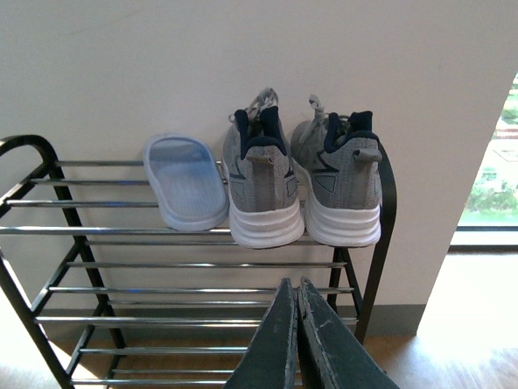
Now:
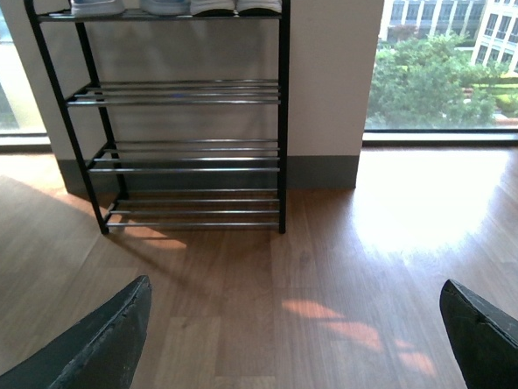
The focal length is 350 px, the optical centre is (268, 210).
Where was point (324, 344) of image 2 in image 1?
hidden
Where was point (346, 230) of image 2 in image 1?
hidden
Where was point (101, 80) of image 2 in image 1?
hidden
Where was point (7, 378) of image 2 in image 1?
on the gripper
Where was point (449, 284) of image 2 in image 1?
on the gripper
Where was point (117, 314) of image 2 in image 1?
on the gripper
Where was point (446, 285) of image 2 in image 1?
on the gripper
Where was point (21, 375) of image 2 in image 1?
on the gripper
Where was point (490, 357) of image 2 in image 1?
on the gripper
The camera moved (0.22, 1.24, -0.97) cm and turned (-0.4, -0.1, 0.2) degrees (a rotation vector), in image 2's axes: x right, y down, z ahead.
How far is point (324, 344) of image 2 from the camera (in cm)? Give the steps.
Match in image 1: hidden, so can't triangulate
Estimated depth ~ 66.7 cm
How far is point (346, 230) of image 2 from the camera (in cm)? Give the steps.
Match in image 1: hidden, so can't triangulate
Estimated depth ~ 96.0 cm
